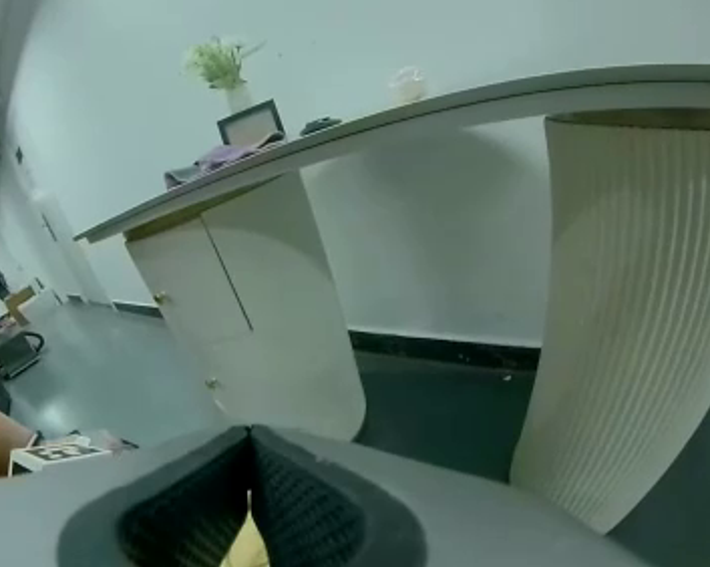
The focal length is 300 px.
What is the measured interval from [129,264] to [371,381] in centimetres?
164.6

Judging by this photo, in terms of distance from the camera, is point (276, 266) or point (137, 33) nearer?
point (276, 266)

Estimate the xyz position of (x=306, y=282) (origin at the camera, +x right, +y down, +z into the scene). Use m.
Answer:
(-0.089, -0.002, 0.568)

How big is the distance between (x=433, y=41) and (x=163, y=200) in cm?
64.4

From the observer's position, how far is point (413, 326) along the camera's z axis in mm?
996

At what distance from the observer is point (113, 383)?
1198 millimetres

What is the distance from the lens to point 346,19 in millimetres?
589

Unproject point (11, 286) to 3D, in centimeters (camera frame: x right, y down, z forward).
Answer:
(-616.0, 7.3, 320.8)

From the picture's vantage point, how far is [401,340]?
1036 mm

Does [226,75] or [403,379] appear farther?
[403,379]

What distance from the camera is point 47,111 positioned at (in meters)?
1.105

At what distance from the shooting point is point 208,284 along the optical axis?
450 millimetres

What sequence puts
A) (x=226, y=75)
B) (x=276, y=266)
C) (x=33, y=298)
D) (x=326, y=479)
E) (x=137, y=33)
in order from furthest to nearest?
1. (x=33, y=298)
2. (x=137, y=33)
3. (x=226, y=75)
4. (x=276, y=266)
5. (x=326, y=479)

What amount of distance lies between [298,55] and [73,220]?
88.95 inches

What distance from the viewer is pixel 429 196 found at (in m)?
0.771

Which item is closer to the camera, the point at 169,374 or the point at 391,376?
the point at 391,376

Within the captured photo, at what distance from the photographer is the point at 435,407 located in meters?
0.864

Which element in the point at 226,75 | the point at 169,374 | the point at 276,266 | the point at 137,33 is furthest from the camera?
the point at 169,374

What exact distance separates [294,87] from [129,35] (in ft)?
2.505

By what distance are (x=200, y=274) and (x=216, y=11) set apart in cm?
80.9

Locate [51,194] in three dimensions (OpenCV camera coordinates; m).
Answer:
(-2.456, -0.792, 1.625)

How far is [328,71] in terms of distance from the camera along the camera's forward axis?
671 millimetres

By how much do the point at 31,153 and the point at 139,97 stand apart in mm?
1971
